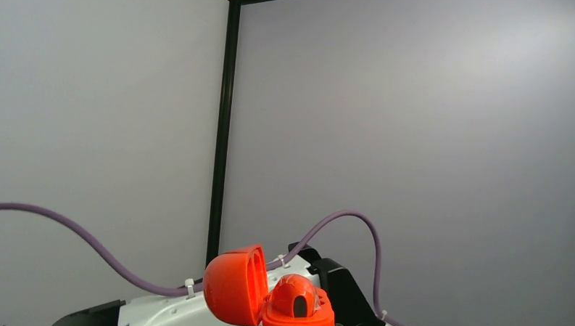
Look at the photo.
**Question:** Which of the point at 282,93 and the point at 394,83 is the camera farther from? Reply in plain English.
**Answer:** My answer is the point at 282,93.

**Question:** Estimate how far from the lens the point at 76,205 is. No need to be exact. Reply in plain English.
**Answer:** 72 centimeters, roughly.

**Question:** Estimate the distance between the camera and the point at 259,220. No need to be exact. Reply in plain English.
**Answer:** Approximately 104 centimeters.

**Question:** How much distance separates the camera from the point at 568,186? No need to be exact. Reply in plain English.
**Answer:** Close to 65 centimeters.

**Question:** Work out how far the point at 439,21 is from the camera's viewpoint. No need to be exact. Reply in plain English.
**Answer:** 79 centimeters, roughly.

